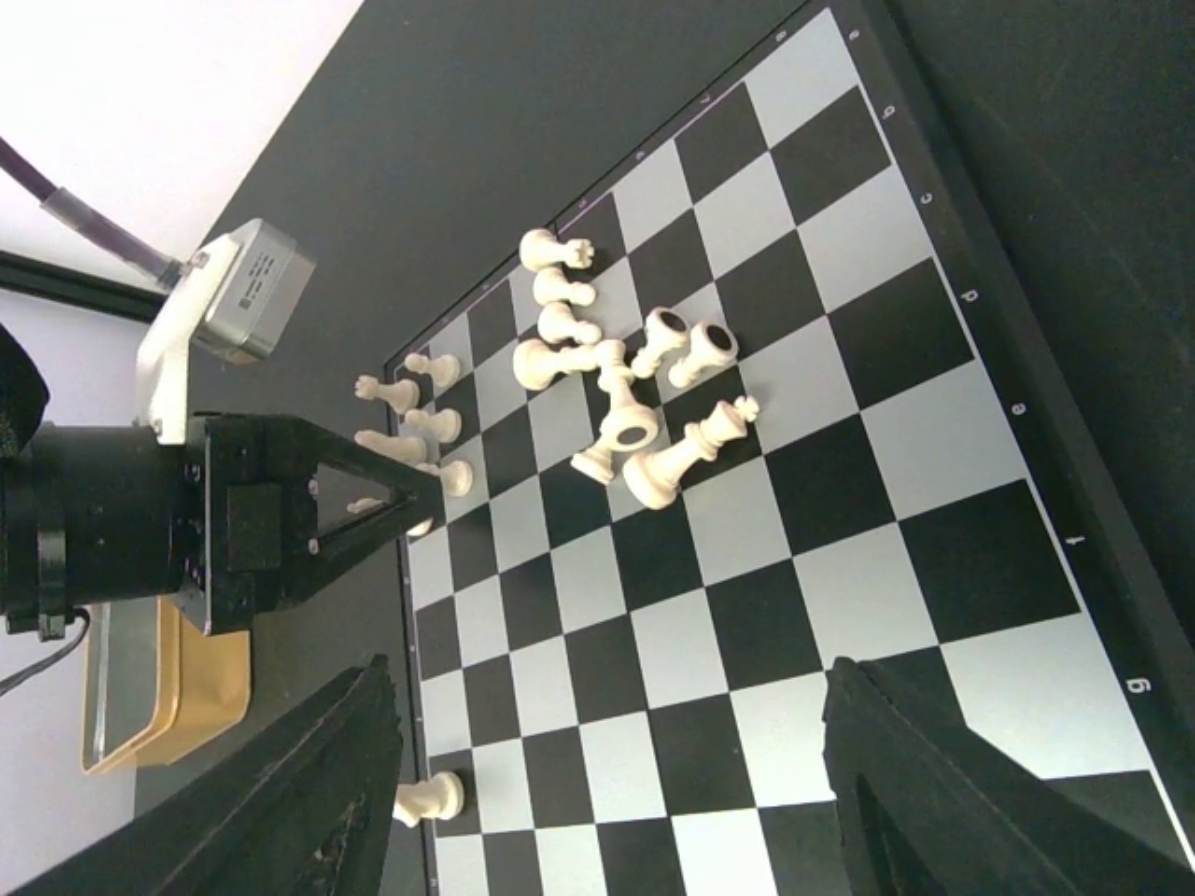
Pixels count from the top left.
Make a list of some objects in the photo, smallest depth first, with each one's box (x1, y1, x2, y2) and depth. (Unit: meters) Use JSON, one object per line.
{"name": "white chess piece", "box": [668, 321, 738, 388], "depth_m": 0.221}
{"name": "white chess piece", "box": [622, 398, 760, 510], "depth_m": 0.225}
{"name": "white chess piece", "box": [631, 308, 689, 379], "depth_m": 0.235}
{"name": "white chess piece", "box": [596, 342, 659, 452], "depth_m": 0.238}
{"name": "black and white chessboard", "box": [396, 0, 1189, 896], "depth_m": 0.239}
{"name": "white chess piece", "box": [569, 437, 614, 485], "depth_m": 0.249}
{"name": "white chess piece", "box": [538, 302, 603, 345], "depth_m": 0.275}
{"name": "white chess piece", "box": [513, 340, 603, 390], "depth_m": 0.275}
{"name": "white chess piece", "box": [532, 267, 598, 306], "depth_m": 0.281}
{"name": "white chess piece", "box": [392, 771, 465, 827], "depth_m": 0.286}
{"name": "white chess piece", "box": [519, 228, 594, 273], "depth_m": 0.287}
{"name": "white chess piece", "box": [403, 409, 463, 442], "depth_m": 0.328}
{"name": "white chess piece", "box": [403, 353, 461, 388], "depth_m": 0.336}
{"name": "white chess piece", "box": [355, 375, 420, 416], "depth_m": 0.356}

